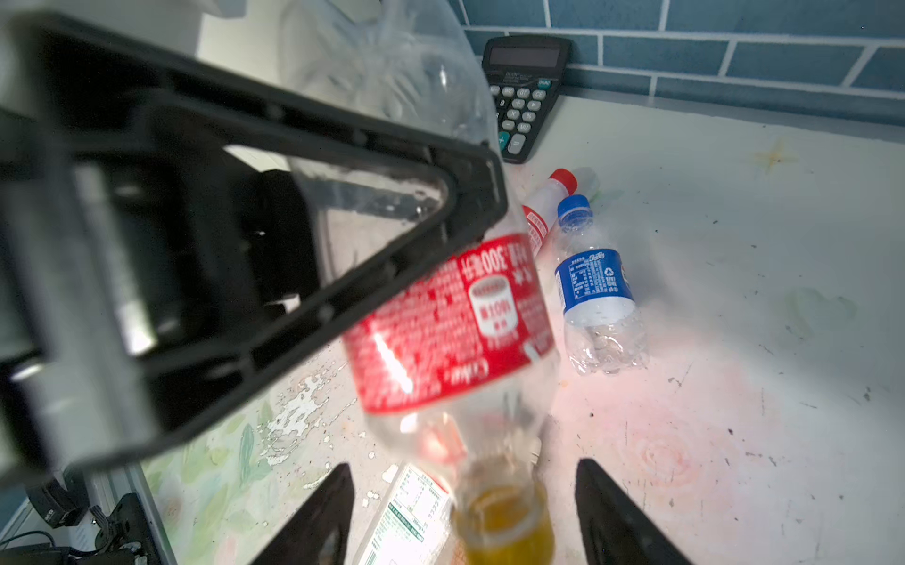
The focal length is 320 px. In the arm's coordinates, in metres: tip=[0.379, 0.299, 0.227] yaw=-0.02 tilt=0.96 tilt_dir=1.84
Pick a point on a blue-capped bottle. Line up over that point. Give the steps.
Blue-capped bottle: pixel (604, 336)
Where the gripper would land: (457, 478)
Offset right in the picture ~ 0.056 m
Offset up in the picture ~ 0.079 m
Picture right, in the arm's axes = (cos(yaw), sin(yaw)) = (cos(-0.02), sin(-0.02)) = (1.000, -0.020)
Picture up, in the arm's axes = (-sin(yaw), cos(yaw)) = (0.020, 1.000)
Move = offset right * picture right + offset up * picture up = 0.056 * (1.000, -0.020) + 0.079 * (0.020, 1.000) = (0.058, 0.078) m
Target = tip + move = (0.379, 0.299) + (0.058, 0.078) = (0.437, 0.377) m
Length of the move = sqrt(0.058**2 + 0.078**2) = 0.097 m
Lined up before moving (within 0.02 m)? 0.097 >= 0.02, so no
